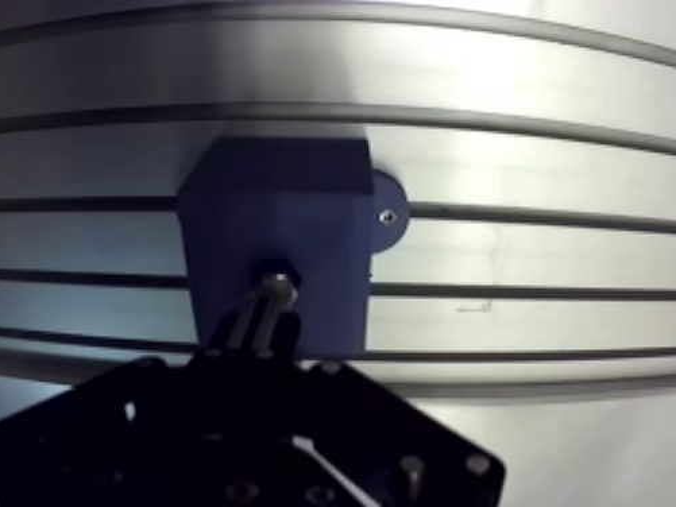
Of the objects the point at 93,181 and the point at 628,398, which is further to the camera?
the point at 628,398

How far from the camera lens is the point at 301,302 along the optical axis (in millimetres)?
203

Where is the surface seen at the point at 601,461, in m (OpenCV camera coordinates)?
(0.214, 0.170, 0.358)

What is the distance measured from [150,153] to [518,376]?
10.49 inches

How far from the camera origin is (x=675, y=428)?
341 millimetres

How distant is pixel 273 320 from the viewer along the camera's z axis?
163 millimetres

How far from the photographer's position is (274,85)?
0.767 ft

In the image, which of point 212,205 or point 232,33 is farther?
point 232,33

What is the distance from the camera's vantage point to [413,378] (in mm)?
327

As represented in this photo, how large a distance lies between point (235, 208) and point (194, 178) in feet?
0.085

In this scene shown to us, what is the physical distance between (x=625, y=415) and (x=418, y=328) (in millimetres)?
186

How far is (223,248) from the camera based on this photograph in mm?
193

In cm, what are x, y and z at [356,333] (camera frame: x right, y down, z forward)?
(0.8, 3.3, 20.9)

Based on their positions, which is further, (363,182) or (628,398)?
(628,398)

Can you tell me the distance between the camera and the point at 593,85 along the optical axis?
0.228 meters

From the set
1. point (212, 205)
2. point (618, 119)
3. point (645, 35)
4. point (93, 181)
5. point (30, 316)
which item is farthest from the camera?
point (30, 316)

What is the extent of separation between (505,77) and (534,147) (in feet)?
0.133

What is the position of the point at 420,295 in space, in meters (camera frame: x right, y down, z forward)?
(0.047, 0.024, 0.294)

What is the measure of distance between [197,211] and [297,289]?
4.7 cm

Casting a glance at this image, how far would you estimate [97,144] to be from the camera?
249mm

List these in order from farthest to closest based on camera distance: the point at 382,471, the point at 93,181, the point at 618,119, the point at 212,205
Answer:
1. the point at 93,181
2. the point at 618,119
3. the point at 212,205
4. the point at 382,471

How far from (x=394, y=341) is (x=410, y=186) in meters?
0.100

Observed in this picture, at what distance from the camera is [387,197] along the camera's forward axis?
9.94 inches
